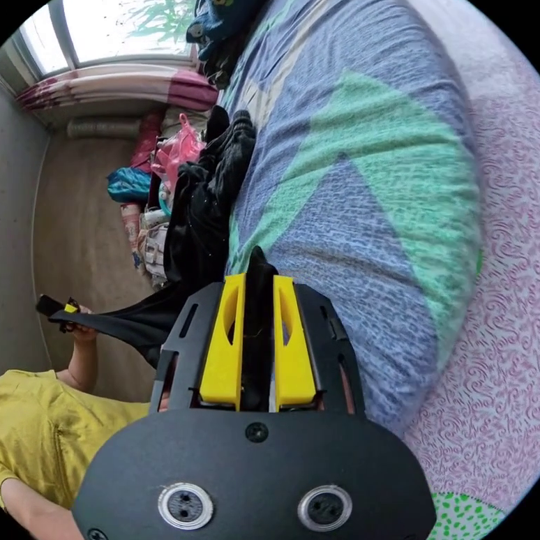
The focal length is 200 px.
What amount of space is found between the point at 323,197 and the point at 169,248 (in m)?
0.521

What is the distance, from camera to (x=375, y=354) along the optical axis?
4.59 inches

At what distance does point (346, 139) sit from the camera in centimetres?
14.0

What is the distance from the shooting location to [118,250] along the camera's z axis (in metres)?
1.965

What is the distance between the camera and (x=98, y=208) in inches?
70.01

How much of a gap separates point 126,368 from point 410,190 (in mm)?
3069

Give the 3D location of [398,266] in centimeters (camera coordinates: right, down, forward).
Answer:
(8.1, -0.3, 11.0)

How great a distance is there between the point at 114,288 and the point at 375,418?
280.9cm

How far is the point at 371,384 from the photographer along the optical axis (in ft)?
0.374

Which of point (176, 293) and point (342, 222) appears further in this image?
point (176, 293)

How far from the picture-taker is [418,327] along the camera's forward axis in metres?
0.094

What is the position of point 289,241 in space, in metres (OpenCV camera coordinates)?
(0.022, -0.032, 0.220)

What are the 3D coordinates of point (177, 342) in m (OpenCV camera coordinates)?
(-0.038, 0.030, 0.072)

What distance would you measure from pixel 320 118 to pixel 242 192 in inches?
8.56

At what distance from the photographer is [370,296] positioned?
0.126m

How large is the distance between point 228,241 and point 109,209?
243.3 centimetres

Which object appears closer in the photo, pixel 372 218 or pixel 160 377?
pixel 160 377

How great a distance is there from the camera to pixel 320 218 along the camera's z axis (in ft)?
0.579

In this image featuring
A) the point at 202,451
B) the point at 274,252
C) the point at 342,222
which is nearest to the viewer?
the point at 202,451

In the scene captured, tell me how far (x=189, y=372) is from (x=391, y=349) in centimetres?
11.8

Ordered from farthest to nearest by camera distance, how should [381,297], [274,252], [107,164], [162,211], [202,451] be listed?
1. [107,164]
2. [162,211]
3. [274,252]
4. [381,297]
5. [202,451]

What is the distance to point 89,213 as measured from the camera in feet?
5.722
